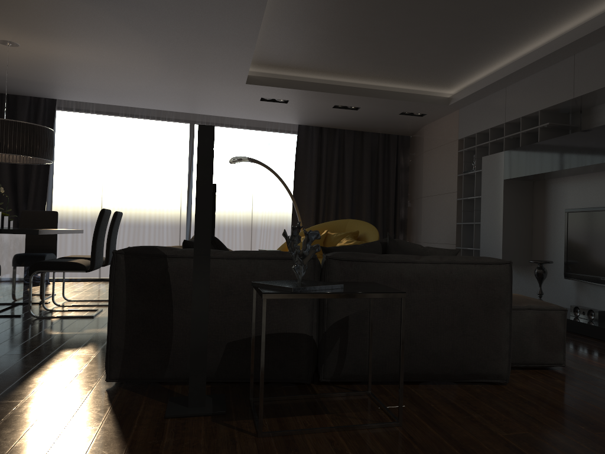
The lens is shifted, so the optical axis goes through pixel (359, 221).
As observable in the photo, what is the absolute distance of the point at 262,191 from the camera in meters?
8.47

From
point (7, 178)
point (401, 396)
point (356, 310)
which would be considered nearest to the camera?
point (401, 396)

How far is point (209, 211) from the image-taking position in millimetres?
2321

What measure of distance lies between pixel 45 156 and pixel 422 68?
3.95 m

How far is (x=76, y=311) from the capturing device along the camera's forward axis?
4.85 metres

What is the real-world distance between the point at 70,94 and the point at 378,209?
189 inches

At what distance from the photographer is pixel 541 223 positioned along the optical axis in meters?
5.76

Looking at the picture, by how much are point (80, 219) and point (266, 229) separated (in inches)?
106

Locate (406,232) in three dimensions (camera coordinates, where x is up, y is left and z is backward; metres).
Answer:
(-0.18, -0.81, -9.09)

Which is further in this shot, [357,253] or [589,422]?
[357,253]

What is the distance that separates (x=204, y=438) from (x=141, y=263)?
1.02 m

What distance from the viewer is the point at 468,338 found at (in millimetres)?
2769

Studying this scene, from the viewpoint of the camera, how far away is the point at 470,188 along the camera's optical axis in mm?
6775

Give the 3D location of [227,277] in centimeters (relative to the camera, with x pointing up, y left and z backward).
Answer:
(-28, 68, -266)

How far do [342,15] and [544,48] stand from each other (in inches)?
75.1

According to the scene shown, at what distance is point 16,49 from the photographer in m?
5.08

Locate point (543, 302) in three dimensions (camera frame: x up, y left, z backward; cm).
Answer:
(-51, -117, -332)

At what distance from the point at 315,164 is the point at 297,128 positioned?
2.62ft

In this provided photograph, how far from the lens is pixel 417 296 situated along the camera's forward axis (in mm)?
2750

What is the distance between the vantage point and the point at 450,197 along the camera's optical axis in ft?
23.3

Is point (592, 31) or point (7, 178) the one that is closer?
point (592, 31)

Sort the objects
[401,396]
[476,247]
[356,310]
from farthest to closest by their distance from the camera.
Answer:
[476,247] > [356,310] > [401,396]

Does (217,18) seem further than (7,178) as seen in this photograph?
No
